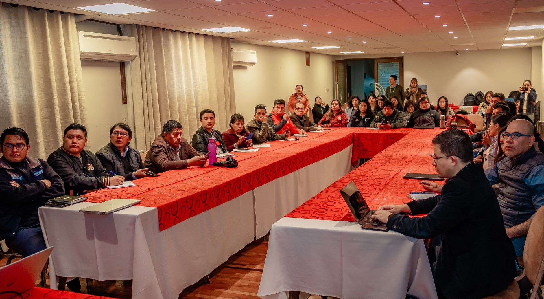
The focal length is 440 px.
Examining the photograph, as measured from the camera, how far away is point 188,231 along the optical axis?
301cm

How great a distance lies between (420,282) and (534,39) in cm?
1017

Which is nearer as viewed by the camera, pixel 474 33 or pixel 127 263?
pixel 127 263

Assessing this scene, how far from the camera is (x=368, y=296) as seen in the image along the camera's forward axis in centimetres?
213

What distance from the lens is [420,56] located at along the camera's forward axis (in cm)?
1401

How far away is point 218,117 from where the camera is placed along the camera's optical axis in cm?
784

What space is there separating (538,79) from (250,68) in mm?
8906

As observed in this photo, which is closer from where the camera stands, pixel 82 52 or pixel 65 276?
pixel 65 276

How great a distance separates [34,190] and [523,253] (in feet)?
9.66

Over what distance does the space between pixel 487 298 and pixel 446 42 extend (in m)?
9.38

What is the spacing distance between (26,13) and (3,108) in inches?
39.2

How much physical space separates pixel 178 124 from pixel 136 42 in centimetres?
233

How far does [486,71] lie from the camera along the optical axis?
1335 cm

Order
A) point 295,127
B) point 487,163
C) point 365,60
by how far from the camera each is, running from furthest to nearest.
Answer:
1. point 365,60
2. point 295,127
3. point 487,163

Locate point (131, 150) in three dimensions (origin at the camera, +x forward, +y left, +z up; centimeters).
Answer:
(388, 125, -1)

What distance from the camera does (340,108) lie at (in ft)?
27.3

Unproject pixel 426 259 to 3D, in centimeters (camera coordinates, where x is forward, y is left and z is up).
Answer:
(203, -72, -51)

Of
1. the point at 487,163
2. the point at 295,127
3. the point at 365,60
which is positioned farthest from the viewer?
the point at 365,60

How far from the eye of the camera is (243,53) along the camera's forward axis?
27.8ft

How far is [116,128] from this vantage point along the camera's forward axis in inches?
146

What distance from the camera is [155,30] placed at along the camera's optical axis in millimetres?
6386

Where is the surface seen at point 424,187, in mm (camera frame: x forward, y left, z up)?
(2753, -967, -240)

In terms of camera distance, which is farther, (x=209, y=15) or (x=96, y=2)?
(x=209, y=15)
